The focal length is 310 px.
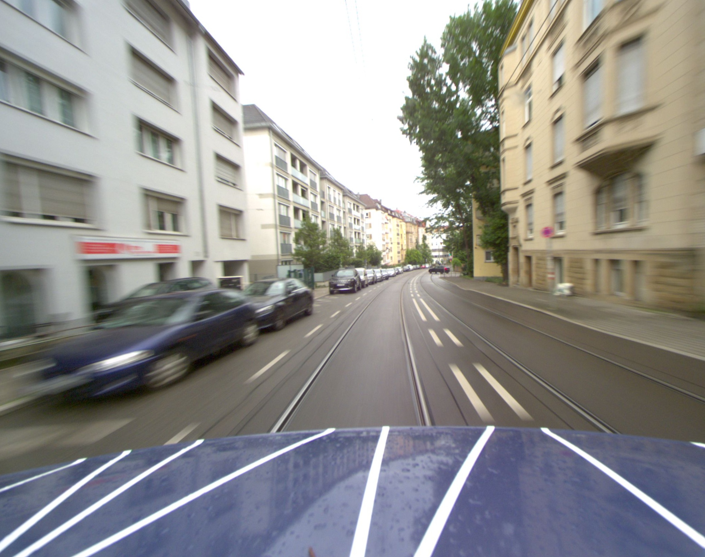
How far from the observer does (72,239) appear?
11094 mm

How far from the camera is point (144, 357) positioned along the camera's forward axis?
459cm

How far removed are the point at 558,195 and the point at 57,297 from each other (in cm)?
2041

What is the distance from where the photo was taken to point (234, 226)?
20733 mm

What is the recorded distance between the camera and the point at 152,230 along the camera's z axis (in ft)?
48.3

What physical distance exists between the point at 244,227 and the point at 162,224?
18.8 feet

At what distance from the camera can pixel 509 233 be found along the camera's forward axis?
24485 mm

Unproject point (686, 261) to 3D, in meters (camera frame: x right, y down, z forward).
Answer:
(9.01, -0.44, 7.36)

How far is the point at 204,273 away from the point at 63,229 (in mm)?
7268

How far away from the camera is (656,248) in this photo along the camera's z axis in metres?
8.40

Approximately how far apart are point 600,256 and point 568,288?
2.47m

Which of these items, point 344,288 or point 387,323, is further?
point 344,288

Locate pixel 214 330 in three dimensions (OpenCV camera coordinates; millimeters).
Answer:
(-2469, 936, 6014)

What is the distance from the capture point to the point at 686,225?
7372 millimetres

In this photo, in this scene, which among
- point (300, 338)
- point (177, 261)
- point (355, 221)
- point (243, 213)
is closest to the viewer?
point (300, 338)

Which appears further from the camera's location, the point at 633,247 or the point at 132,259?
the point at 132,259

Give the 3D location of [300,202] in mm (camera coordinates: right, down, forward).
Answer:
(-5548, -8610, 35707)

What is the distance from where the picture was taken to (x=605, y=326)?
7853 mm

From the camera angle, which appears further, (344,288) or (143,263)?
(344,288)

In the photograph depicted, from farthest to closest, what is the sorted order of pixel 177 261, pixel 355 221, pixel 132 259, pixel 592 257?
pixel 355 221 → pixel 177 261 → pixel 132 259 → pixel 592 257

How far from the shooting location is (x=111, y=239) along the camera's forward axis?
12.4 m

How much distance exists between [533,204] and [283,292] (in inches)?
626

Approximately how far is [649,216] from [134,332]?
13.7 m
